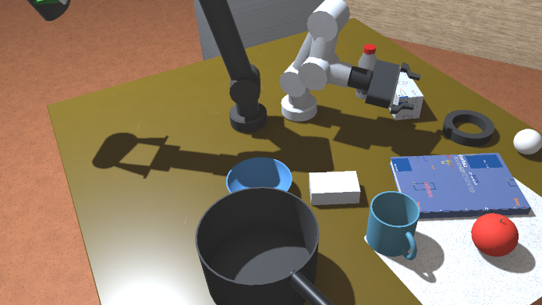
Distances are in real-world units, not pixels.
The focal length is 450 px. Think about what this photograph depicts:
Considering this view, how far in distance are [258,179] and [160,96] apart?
443 mm

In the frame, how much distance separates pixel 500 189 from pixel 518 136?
16.3 centimetres

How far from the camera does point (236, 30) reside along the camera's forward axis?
97.5 centimetres

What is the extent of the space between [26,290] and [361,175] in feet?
5.078

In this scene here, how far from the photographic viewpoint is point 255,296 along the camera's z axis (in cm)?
67.7

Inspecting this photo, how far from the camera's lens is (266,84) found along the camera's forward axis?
1273 mm

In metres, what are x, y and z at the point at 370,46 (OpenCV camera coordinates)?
(0.249, -0.265, 1.124)

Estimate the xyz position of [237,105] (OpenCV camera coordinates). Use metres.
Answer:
(-0.081, -0.113, 1.093)

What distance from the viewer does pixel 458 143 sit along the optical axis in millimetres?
1042

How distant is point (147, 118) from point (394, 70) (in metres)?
0.626

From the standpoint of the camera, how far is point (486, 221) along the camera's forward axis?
0.784 m

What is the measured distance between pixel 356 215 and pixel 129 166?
1.705ft

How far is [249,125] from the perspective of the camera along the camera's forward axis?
43.06 inches

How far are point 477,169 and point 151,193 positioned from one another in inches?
27.35

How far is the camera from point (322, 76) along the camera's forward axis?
0.972 m

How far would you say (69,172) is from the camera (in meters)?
1.032

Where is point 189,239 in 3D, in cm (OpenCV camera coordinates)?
(-15.7, 16.6, 87.0)

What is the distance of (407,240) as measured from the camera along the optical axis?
794 millimetres
